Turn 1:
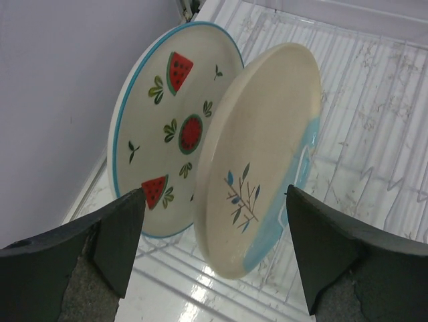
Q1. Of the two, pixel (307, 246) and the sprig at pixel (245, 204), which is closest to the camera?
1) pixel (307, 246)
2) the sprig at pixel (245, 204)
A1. 1)

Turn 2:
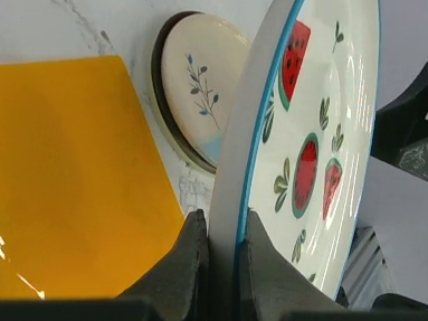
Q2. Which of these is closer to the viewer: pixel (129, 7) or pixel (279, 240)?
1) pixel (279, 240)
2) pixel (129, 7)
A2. 1)

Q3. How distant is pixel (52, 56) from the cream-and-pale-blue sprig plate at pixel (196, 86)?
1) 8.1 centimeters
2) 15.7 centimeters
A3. 2)

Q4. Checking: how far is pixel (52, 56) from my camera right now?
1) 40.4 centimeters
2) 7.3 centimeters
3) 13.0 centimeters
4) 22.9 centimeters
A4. 1)

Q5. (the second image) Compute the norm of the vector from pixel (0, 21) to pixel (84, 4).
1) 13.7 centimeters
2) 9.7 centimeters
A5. 2)

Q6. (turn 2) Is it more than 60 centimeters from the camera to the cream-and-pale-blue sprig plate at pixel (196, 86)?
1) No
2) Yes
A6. 1)

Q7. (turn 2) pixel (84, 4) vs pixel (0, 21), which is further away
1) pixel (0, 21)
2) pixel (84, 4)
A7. 2)

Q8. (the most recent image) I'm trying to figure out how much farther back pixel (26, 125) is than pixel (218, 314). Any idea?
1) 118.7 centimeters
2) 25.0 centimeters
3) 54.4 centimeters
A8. 2)

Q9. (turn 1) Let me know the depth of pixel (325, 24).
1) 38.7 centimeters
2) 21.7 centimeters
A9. 1)

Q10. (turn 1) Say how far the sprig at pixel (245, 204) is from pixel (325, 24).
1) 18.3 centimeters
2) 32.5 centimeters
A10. 2)

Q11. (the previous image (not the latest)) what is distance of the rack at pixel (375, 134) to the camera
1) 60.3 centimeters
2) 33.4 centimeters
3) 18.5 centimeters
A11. 2)

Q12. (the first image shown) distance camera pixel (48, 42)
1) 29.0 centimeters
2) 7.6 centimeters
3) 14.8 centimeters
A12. 1)

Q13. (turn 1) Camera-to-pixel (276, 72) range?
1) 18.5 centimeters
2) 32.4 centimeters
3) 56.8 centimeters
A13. 1)

